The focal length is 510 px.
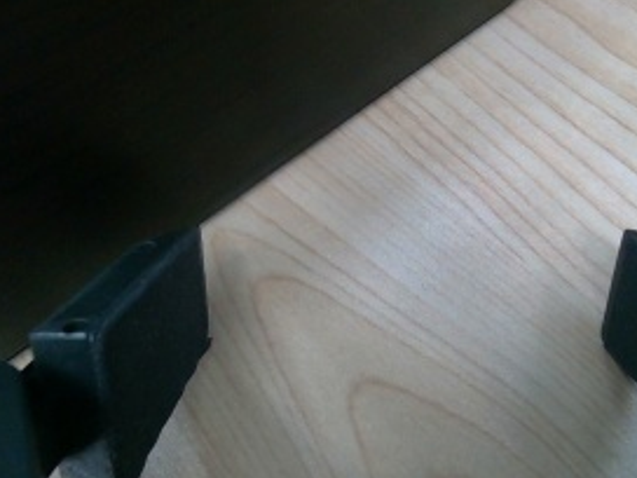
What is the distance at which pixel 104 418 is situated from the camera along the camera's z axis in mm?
62

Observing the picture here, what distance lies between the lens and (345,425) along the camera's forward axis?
94 millimetres

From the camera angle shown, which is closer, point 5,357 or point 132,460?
point 132,460

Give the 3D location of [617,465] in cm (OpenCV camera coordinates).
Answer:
(5.3, 4.0, 8.7)

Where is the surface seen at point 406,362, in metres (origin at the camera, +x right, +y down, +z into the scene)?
(0.017, 0.024, 0.098)

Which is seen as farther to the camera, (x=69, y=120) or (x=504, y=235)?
(x=504, y=235)

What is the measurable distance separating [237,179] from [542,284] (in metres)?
0.069

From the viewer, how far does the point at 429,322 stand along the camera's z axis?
0.102 metres

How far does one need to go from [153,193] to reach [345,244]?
40mm

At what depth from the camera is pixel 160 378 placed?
0.075m

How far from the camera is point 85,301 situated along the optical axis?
0.067m

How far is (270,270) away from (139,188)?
31mm

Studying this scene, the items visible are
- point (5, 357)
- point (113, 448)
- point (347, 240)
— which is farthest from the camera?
point (347, 240)

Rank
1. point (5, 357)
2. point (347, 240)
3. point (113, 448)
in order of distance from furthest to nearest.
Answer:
point (347, 240)
point (5, 357)
point (113, 448)

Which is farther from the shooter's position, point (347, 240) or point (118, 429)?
point (347, 240)

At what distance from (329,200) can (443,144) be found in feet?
0.104

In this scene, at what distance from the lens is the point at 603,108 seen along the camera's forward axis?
0.123m

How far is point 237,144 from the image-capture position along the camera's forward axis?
104 millimetres

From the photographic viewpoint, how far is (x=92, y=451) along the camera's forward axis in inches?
2.51

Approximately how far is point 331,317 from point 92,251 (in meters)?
0.046

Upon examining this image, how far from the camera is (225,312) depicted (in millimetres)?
106

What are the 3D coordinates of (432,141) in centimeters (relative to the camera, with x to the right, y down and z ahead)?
(2.8, -2.4, 12.2)
